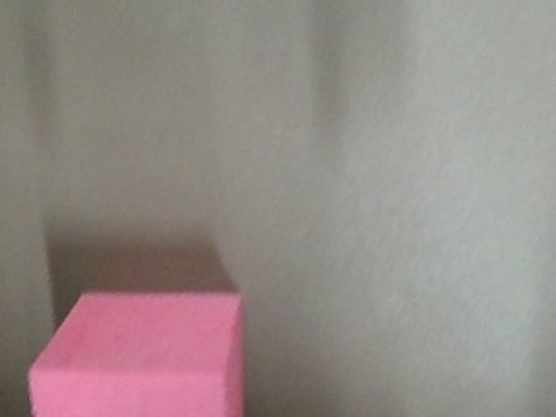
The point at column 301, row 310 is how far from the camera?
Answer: 279 millimeters
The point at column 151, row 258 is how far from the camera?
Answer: 277 millimeters
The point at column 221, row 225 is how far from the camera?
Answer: 272 millimeters
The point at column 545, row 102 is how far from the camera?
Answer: 255 millimeters
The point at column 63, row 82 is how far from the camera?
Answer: 261 millimeters
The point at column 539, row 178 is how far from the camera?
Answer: 262 millimeters
